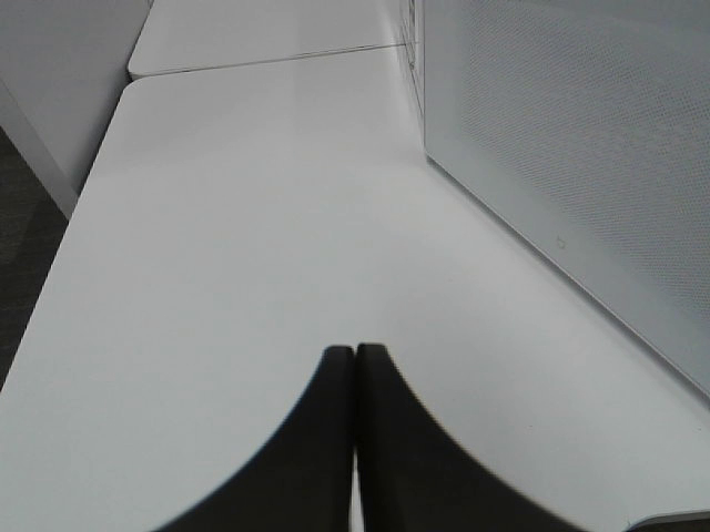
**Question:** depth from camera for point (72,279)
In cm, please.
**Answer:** It's about 50 centimeters away.

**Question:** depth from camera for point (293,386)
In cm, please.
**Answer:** It's about 40 centimeters away.

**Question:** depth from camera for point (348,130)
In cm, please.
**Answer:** It's about 60 centimeters away.

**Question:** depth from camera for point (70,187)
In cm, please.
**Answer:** It's about 60 centimeters away.

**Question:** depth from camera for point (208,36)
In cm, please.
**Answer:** It's about 79 centimeters away.

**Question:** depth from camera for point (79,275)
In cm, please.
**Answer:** It's about 50 centimeters away.

